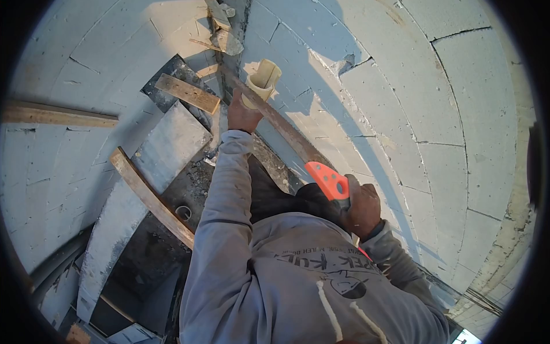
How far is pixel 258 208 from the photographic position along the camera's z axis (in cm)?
50.0

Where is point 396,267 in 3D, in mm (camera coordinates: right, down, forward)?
(254, 200, 267)

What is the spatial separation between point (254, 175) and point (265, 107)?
12.46 inches

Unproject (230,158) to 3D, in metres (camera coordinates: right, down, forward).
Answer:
(-0.092, -0.027, 0.358)

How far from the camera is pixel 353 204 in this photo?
31.1 centimetres

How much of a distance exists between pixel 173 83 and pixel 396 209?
1.575 meters

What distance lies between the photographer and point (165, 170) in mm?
876

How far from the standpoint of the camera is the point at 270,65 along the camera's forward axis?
33.3cm

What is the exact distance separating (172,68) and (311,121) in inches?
37.46

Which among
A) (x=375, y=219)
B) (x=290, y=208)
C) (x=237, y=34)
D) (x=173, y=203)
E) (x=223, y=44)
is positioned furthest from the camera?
(x=173, y=203)

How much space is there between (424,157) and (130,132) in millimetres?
1743

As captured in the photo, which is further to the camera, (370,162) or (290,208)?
(370,162)

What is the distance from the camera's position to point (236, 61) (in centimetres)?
109.2

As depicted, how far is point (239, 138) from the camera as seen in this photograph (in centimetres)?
37.3

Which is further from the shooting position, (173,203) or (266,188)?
(173,203)

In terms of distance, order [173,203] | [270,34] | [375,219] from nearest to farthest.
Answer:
1. [375,219]
2. [270,34]
3. [173,203]

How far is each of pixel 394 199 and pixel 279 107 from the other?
3.246 ft

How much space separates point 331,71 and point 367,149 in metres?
0.416

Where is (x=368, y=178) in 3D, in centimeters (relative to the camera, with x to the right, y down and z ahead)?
(57.6, 4.1, 99.2)

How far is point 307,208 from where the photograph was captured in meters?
0.564

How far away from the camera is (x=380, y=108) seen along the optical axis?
1.694 ft

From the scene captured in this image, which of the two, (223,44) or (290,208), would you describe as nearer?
(290,208)

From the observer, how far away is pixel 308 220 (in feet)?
1.625
